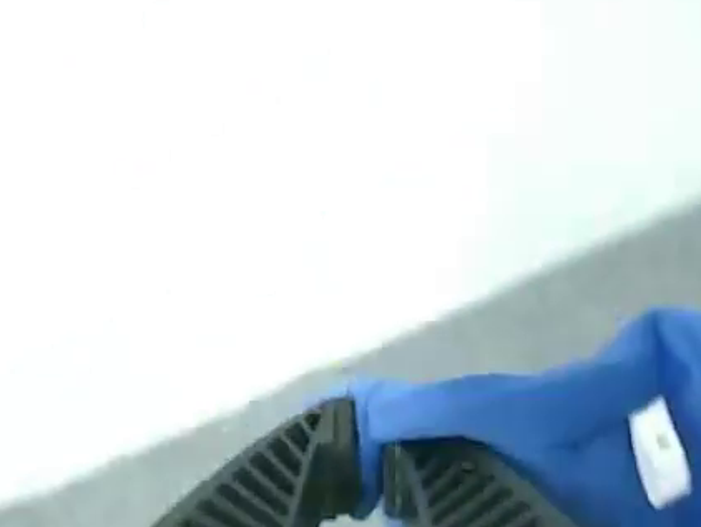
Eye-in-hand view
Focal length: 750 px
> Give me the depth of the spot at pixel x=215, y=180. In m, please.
0.535 m
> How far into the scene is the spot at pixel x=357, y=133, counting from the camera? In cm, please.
53.1 cm
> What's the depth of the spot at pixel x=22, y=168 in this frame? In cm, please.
51.1 cm
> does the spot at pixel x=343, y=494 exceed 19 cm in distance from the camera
no
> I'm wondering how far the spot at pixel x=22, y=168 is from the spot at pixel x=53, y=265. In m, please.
0.076 m
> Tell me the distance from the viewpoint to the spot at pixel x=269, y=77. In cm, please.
50.0 cm
